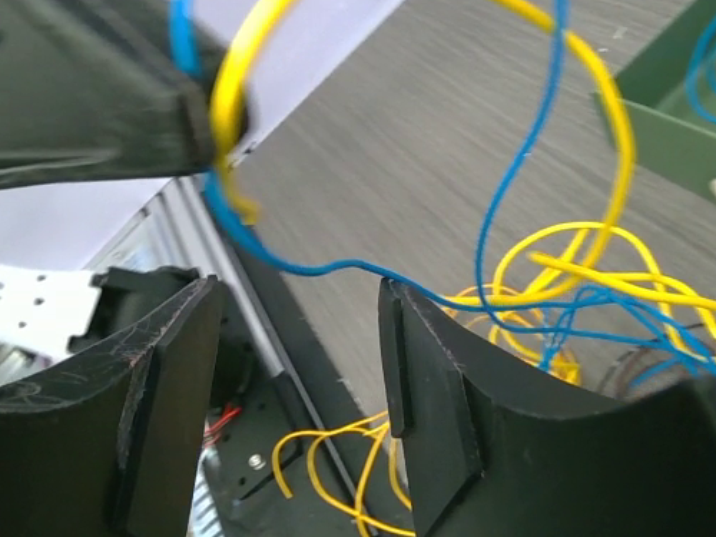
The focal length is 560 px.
Must the jaws be moved left so they line up with the green tray @ <688, 151>? (yes/no) no
The green tray @ <688, 151>: still ahead of the fingertips after they advance 20 cm in the direction they face? (yes/no) no
